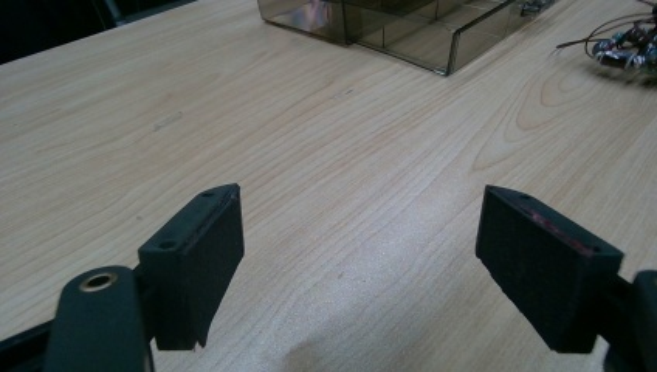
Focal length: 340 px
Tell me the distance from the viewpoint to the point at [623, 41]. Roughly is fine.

About 0.21 m.

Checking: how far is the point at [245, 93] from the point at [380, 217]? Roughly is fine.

About 0.16 m.

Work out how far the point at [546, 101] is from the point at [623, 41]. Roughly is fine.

About 0.06 m.

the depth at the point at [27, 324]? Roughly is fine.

About 0.14 m.

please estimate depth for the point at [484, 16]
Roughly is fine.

About 0.23 m.

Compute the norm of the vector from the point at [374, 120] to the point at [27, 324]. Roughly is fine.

About 0.20 m.

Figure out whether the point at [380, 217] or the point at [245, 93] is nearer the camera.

The point at [380, 217].

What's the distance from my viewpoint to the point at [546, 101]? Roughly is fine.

About 0.20 m.

